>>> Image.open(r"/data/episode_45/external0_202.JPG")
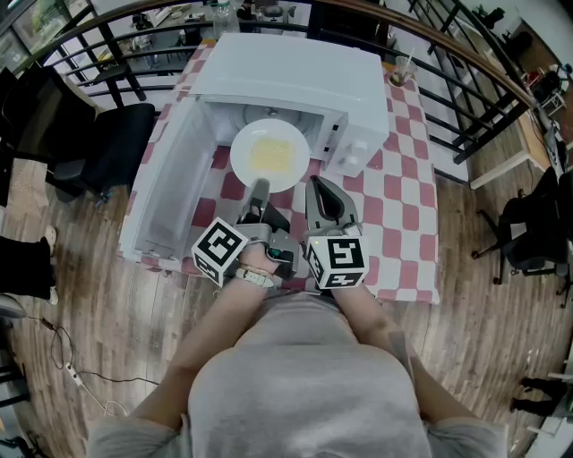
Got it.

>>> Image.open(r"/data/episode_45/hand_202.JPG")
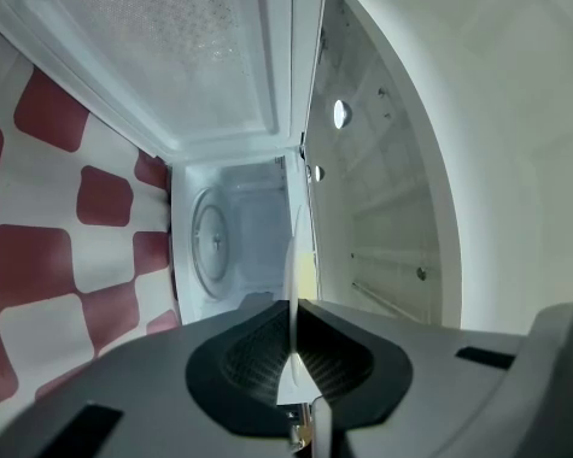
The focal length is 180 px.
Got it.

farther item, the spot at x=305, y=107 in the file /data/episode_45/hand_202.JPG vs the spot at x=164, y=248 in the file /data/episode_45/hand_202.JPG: The spot at x=164, y=248 in the file /data/episode_45/hand_202.JPG.
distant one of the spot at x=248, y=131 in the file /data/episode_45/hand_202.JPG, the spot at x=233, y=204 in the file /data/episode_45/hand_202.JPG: The spot at x=233, y=204 in the file /data/episode_45/hand_202.JPG.
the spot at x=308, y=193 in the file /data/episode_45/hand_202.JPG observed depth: 11.3 inches.
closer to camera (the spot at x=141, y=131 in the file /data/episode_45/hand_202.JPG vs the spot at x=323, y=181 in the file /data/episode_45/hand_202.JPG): The spot at x=141, y=131 in the file /data/episode_45/hand_202.JPG.
